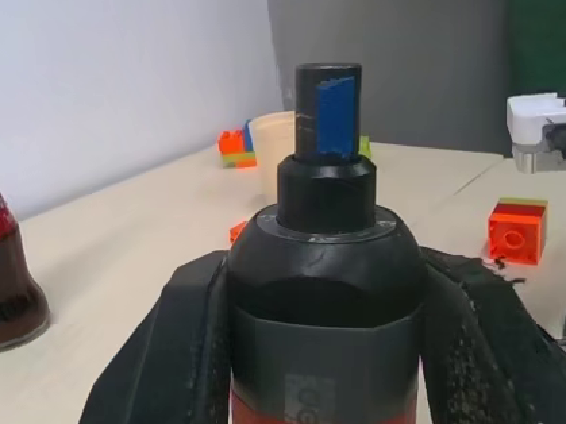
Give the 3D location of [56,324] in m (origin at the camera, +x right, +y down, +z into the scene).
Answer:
(-0.169, 0.084, 0.391)

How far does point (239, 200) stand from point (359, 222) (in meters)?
0.498

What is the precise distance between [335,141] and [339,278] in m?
0.021

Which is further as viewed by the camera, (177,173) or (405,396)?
(177,173)

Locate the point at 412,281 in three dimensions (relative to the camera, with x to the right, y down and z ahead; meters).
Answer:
(0.021, 0.011, 0.085)

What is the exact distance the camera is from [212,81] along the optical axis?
84.8cm

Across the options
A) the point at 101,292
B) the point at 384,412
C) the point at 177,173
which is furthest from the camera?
the point at 177,173

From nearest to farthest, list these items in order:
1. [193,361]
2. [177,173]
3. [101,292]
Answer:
1. [193,361]
2. [101,292]
3. [177,173]

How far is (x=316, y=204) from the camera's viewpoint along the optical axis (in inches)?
3.29

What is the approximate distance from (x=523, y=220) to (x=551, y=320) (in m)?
0.080

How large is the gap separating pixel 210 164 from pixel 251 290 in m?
0.656

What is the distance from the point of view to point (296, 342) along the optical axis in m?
0.082

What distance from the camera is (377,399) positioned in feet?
0.280

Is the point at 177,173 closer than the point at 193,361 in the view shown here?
No

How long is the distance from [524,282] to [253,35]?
68.2cm

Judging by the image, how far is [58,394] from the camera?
313 millimetres

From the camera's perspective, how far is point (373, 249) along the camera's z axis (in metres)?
0.083

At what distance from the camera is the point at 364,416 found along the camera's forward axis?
0.280ft

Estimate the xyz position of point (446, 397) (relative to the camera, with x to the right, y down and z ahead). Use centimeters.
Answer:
(2.5, 2.9, 8.1)

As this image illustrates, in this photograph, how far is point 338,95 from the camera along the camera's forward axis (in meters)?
0.081

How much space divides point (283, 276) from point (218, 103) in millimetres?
810

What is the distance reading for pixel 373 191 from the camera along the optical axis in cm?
8.7

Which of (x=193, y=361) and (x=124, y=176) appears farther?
(x=124, y=176)
